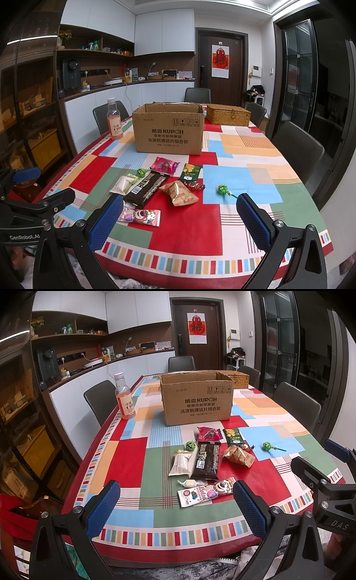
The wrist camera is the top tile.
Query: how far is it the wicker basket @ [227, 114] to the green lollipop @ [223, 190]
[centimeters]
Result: The straight-line distance between the wicker basket @ [227, 114] and the green lollipop @ [223, 190] is 54.8 centimeters.
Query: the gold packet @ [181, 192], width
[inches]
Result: The gold packet @ [181, 192] is roughly 2.7 inches across.
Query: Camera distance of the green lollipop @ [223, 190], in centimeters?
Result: The green lollipop @ [223, 190] sits 30.8 centimeters from the camera.
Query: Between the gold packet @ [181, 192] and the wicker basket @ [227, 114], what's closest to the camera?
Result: Between the gold packet @ [181, 192] and the wicker basket @ [227, 114], the one more in the foreground is the gold packet.
